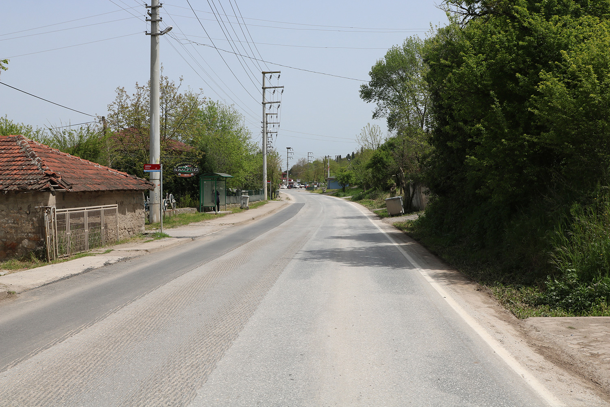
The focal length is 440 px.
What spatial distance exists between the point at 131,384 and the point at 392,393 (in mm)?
2345

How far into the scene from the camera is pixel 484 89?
1034cm

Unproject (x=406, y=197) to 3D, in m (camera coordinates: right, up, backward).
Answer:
(6.98, 0.44, -30.41)

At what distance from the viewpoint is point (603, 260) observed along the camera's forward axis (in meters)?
6.62

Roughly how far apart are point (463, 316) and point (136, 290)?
5.57 metres

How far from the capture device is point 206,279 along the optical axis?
8852 millimetres

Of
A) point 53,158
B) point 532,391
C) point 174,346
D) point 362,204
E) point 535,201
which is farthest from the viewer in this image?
point 362,204

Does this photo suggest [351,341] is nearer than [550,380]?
No

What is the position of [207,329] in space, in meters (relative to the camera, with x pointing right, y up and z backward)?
(-1.25, -1.61, -5.63)

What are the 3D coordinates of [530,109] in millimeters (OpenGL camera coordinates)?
(4473, 1864, -8711)

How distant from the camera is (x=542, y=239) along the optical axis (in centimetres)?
804

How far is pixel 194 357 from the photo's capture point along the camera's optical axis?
15.2 feet

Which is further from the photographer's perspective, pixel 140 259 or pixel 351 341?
pixel 140 259

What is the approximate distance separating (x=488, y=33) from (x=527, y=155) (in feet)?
11.0

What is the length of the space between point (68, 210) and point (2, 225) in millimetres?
1716

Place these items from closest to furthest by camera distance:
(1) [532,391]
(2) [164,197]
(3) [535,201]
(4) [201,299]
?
(1) [532,391]
(4) [201,299]
(3) [535,201]
(2) [164,197]

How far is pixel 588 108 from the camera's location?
25.5ft

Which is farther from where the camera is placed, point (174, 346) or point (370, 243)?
point (370, 243)

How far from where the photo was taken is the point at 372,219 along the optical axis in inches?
1069

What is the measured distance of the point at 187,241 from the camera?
1638 cm

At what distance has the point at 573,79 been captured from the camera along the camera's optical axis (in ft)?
28.8

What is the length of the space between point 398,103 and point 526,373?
1468 inches

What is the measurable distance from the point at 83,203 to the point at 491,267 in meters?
12.0
